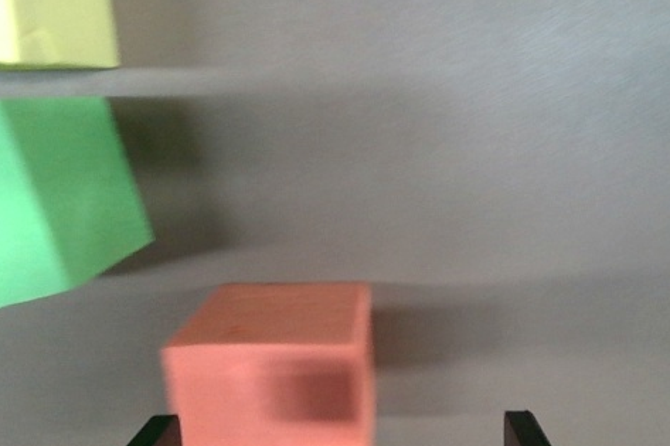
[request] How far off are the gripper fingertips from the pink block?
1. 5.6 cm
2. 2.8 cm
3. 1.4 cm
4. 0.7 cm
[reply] 2.
